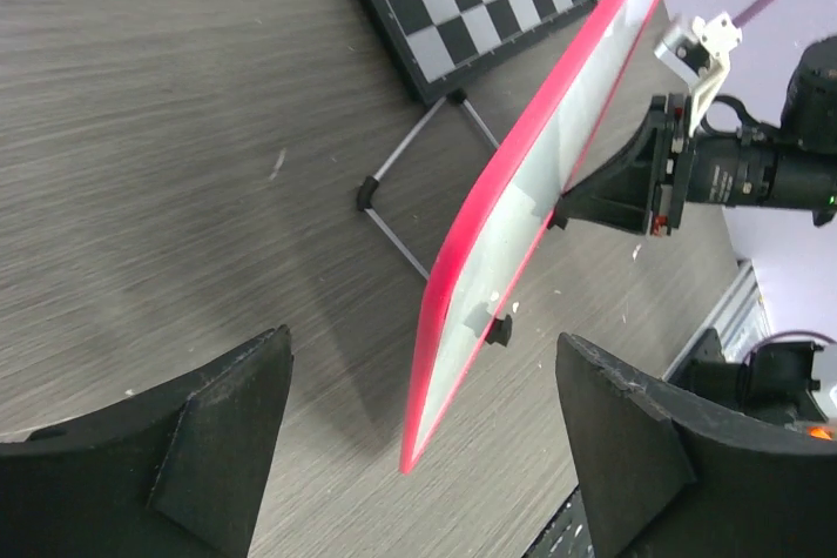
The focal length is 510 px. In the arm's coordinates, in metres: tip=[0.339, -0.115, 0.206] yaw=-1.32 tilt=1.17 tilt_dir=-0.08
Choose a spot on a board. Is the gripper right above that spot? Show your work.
Board: pixel (453, 34)
Going straight down, the gripper lands at: (226, 355)
Offset right in the image ≈ 0.153 m
Offset up in the image ≈ 0.264 m
Image right, in the arm's axes = (cos(yaw), sin(yaw)) = (cos(-1.32), sin(-1.32)) = (0.248, -0.969)
Image up, in the arm's axes = (-sin(yaw), cos(yaw)) = (0.969, 0.248)
Move = offset right × image right + offset up × image up = 0.153 × (0.248, -0.969) + 0.264 × (0.969, 0.248) = (0.294, -0.083) m
Target = tip + move = (0.339, -0.115) + (0.294, -0.083) = (0.633, -0.198) m
Distance to move = √(0.294² + (-0.083)²) = 0.305 m
Lined up (within 0.02 m)? 0.305 ≥ 0.02, so no
